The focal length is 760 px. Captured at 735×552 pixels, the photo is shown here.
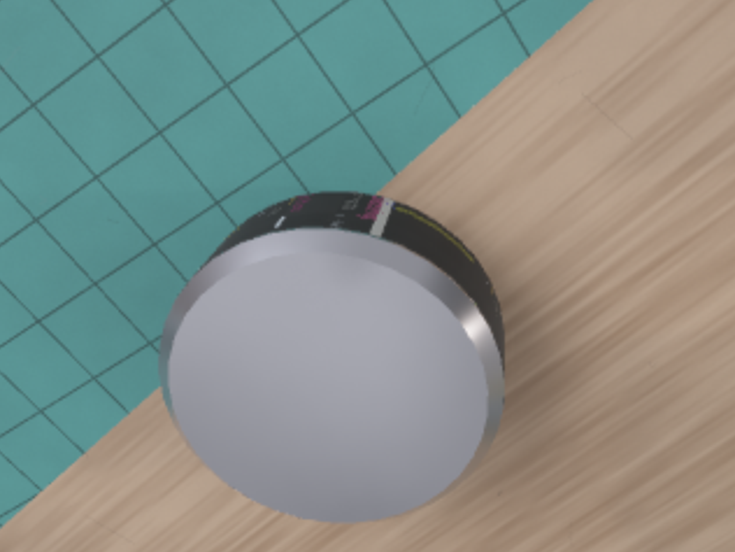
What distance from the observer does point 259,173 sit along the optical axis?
0.670 feet

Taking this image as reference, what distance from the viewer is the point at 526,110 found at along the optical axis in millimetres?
185

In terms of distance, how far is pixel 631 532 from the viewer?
23.5 centimetres

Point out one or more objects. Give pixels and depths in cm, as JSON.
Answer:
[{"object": "can", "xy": [338, 359], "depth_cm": 18.3}]

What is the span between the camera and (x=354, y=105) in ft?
0.632

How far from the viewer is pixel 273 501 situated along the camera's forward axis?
0.668ft
